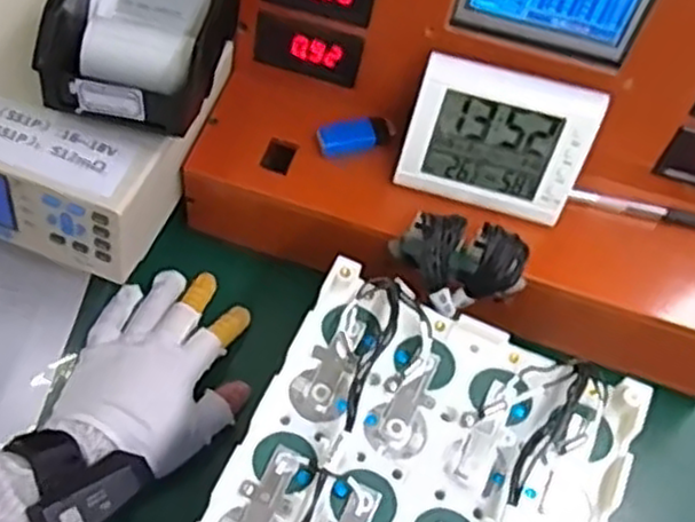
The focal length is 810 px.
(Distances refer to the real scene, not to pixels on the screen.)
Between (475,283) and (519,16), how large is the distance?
177 mm

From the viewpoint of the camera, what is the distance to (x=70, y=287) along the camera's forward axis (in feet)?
1.99

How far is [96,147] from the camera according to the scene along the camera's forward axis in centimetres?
52.2

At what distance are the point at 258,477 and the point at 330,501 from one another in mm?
37

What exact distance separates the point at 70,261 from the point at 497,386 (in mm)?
296

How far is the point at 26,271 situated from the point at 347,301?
0.976ft

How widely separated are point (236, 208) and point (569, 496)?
319mm

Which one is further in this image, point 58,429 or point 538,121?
point 538,121

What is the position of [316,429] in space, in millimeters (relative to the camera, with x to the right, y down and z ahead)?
(-17, 88, 419)

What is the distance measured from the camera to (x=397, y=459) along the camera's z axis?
41.8 centimetres

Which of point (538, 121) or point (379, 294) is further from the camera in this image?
point (538, 121)

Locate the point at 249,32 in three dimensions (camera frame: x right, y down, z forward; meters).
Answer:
(-0.074, -0.167, 0.601)

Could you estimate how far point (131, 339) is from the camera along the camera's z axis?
55.5cm

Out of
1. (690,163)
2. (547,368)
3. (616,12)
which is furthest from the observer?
(690,163)

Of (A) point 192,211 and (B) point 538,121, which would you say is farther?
(A) point 192,211

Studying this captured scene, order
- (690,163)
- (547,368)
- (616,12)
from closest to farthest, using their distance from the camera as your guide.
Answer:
1. (547,368)
2. (616,12)
3. (690,163)

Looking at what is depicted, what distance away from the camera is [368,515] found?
0.40 meters

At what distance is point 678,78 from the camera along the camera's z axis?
1.792ft

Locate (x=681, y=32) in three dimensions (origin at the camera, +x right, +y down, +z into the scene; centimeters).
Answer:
(19.5, -13.5, 52.7)

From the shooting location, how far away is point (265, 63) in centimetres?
61.7

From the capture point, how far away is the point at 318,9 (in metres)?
0.58

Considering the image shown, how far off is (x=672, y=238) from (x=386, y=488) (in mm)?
302

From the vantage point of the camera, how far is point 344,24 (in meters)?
0.58
